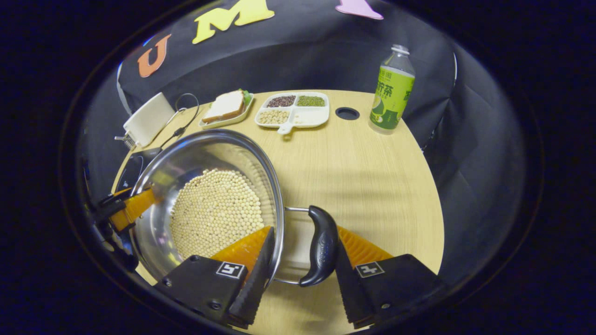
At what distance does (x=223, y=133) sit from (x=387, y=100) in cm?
27.4

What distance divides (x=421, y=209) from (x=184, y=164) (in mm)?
404

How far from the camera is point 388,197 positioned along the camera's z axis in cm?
18.7

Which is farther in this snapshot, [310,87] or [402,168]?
[310,87]

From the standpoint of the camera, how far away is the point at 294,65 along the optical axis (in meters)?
0.42

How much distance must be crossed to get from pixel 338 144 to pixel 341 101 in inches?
7.61

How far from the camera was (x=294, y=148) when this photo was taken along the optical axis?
262 mm

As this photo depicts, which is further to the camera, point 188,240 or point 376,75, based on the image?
point 376,75

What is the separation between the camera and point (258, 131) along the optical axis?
305 millimetres

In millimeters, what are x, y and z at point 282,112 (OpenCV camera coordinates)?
(-38, -150, 316)

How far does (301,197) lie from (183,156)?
0.22 metres

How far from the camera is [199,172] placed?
9.08 inches

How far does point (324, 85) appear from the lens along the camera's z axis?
48.6cm

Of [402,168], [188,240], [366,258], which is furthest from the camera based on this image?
[402,168]

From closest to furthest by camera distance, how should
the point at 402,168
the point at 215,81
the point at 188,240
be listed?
the point at 188,240 → the point at 402,168 → the point at 215,81

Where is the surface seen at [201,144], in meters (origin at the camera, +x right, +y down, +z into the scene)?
(-0.156, -0.048, 0.201)

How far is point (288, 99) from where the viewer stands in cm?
35.2

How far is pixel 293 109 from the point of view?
0.31m

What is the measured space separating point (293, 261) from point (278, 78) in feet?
2.02

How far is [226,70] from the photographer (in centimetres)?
41.5

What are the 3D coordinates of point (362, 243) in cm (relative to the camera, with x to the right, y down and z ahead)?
(5.0, 6.5, 9.9)

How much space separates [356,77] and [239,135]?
0.53 meters

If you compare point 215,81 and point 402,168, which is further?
point 215,81
